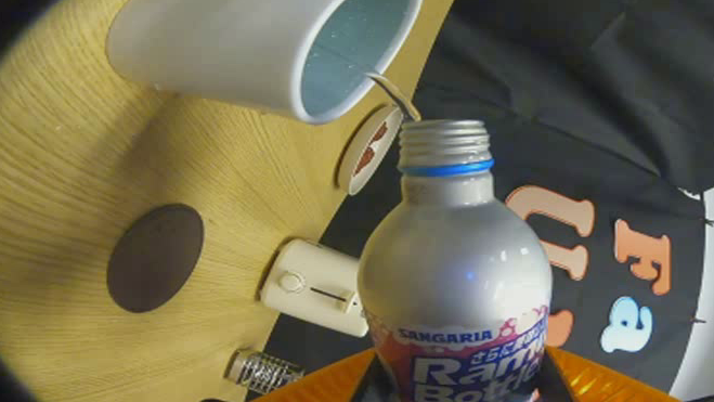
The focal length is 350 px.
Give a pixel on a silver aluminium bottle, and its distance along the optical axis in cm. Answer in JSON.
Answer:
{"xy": [453, 267], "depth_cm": 9.0}

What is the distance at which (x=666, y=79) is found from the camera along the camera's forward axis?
1.723 feet

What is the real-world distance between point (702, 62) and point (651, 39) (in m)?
0.139

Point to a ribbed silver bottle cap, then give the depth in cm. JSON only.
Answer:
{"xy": [446, 142], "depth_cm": 9.5}

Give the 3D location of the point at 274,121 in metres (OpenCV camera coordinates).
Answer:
(-0.077, -0.080, 0.308)

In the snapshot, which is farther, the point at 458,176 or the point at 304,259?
the point at 304,259

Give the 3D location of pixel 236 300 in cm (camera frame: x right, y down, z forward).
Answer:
(-15.2, 13.1, 39.9)

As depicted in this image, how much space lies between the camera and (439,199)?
3.88 inches

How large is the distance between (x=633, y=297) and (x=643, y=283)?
0.058 metres

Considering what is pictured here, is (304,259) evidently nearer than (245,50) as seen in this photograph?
No

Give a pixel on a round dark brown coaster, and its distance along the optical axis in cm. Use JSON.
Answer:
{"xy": [155, 256], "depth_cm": 20.1}

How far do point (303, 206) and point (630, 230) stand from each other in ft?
2.685

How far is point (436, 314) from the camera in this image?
0.090m

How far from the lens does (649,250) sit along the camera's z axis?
0.708 meters

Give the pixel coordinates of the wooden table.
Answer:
(65, 168)

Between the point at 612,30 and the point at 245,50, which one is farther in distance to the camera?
the point at 612,30

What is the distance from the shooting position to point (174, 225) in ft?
0.712

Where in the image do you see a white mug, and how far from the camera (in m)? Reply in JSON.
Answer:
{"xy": [259, 38], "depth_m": 0.098}

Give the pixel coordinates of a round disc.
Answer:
[368, 147]

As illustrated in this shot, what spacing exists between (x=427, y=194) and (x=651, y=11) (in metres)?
0.764

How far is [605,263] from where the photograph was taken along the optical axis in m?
0.711

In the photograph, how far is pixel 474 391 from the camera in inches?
3.77

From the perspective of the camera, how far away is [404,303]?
0.095m
